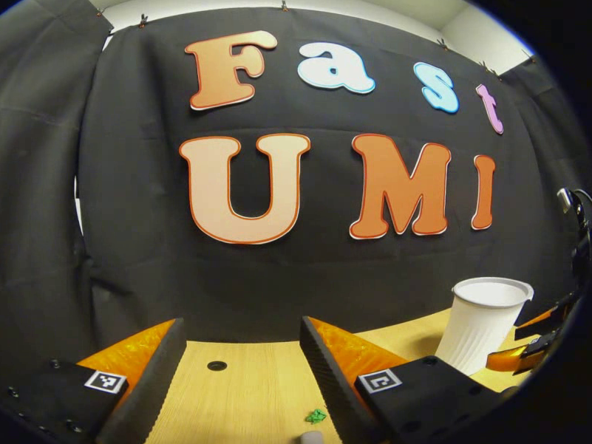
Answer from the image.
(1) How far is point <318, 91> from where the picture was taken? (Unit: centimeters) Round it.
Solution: 60cm
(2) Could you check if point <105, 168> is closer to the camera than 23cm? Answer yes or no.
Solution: No
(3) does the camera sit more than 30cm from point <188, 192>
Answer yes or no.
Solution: Yes
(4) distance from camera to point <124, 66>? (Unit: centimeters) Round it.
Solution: 47cm
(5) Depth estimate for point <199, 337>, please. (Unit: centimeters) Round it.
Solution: 58cm
